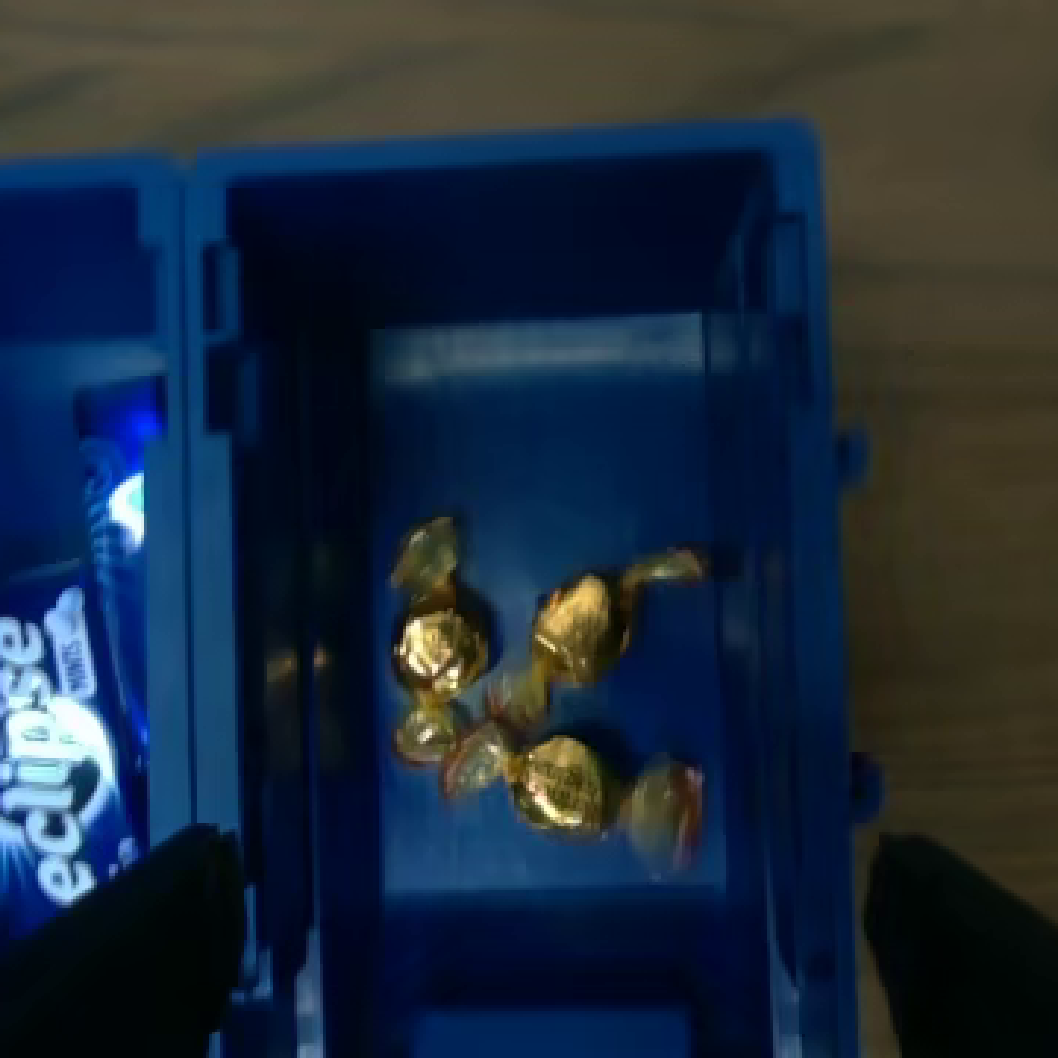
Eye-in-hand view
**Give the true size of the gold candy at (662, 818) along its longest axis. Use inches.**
1.0 in

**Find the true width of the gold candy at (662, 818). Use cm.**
1.8 cm

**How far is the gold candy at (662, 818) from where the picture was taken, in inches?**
8.7 in

